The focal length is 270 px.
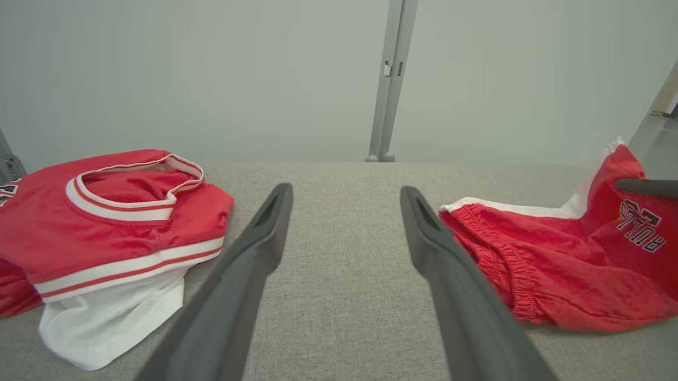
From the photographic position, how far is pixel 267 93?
2.066ft

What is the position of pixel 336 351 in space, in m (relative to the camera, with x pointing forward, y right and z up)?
(0.190, -0.002, -0.113)

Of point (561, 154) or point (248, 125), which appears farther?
point (561, 154)

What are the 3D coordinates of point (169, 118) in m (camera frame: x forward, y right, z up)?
(0.623, -0.411, 0.174)

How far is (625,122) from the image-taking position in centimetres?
85.4

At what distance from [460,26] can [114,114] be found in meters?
0.853

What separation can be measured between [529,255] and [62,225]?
14.94 inches

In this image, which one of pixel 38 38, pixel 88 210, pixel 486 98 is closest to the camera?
pixel 88 210

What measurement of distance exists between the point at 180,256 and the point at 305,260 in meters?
0.103

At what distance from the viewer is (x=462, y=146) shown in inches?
31.91

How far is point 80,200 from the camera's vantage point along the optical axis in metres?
0.218

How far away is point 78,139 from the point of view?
61.1 centimetres

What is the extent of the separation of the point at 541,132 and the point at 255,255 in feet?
3.351

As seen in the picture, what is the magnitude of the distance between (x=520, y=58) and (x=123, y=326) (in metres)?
0.930

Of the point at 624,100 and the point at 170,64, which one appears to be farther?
the point at 624,100

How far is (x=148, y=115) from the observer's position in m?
0.611

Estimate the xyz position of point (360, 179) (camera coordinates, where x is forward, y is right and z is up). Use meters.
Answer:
(0.392, 0.030, 0.017)

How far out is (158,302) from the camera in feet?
0.635

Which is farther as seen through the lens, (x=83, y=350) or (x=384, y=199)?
(x=384, y=199)

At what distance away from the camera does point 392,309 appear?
0.218 m

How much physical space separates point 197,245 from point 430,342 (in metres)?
0.195

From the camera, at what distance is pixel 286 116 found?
66.6 cm

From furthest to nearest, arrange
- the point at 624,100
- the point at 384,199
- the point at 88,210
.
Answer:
the point at 624,100
the point at 384,199
the point at 88,210
